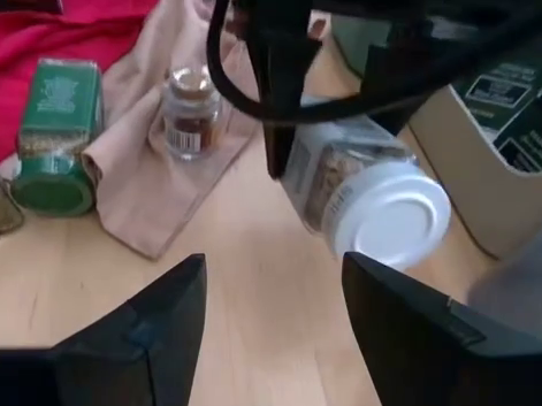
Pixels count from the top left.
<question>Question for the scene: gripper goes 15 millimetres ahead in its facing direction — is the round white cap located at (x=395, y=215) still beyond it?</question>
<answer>yes</answer>
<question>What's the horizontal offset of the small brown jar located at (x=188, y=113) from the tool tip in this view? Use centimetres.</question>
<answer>4.5 centimetres to the left</answer>
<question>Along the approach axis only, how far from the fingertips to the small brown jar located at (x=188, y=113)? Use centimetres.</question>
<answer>15.6 centimetres</answer>
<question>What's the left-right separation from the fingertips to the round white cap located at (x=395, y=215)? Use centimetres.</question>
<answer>4.4 centimetres to the right</answer>
